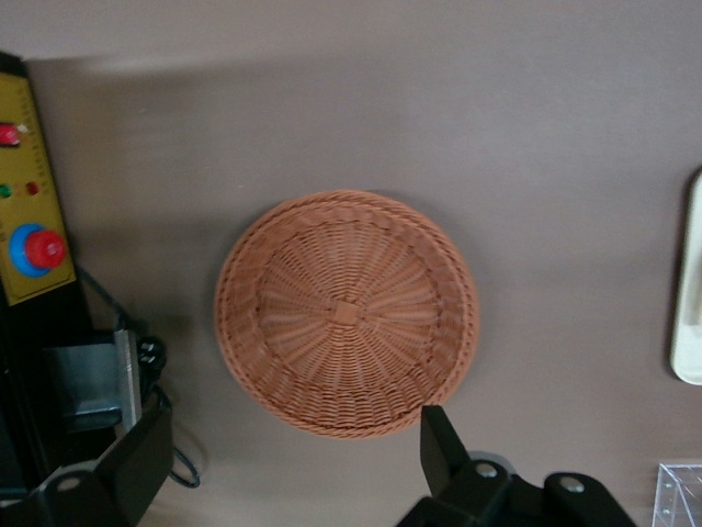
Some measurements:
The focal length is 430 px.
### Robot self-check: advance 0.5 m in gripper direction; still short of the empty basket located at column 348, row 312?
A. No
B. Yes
A.

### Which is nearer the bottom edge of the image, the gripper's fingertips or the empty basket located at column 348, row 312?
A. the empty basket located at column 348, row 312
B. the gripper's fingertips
B.

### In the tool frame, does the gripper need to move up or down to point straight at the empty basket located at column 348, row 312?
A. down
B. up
A.

